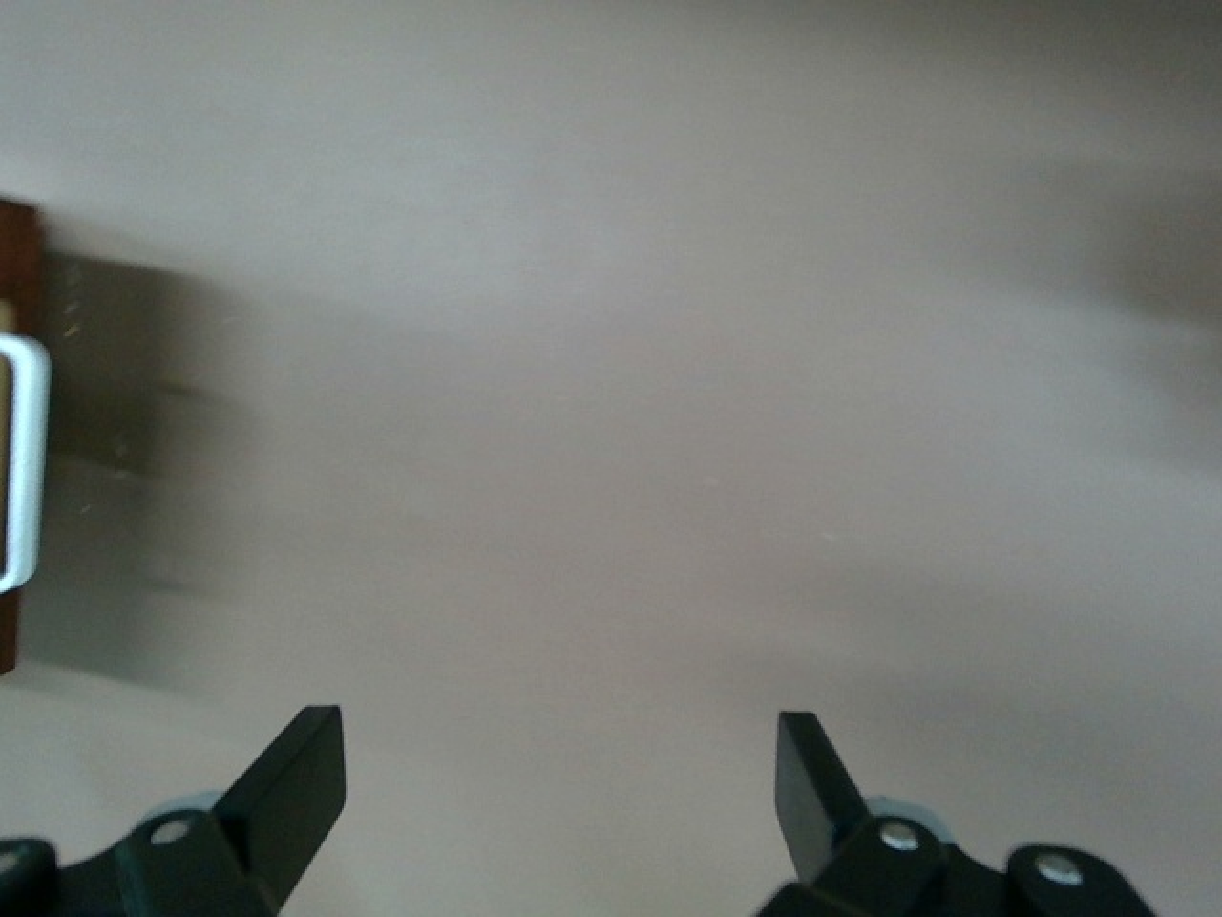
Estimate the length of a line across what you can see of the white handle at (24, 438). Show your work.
Physical size ≈ 15.9 cm
Edges: (24, 337), (24, 581)
Apparent size = 581 − 337 = 244 px
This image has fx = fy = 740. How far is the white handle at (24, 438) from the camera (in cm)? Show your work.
Distance = focal length × physical size / apparent size = 740 × 15.9 / 244 = 48.2 cm
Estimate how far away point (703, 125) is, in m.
0.535
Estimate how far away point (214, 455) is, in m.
0.615
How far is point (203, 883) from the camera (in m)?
0.099
